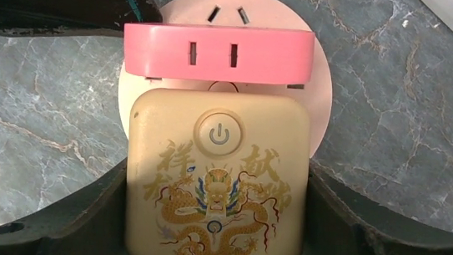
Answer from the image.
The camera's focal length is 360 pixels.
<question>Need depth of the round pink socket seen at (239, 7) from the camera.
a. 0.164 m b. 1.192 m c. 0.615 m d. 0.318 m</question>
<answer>a.</answer>
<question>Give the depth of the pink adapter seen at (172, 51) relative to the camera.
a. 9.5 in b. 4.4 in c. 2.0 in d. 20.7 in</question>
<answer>b.</answer>
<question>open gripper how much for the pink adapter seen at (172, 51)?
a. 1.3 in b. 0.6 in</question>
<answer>b.</answer>
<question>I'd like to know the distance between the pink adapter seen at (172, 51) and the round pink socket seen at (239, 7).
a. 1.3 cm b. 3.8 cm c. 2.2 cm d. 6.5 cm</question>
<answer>d.</answer>
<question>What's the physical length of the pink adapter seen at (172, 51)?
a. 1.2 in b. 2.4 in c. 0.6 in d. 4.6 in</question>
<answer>b.</answer>
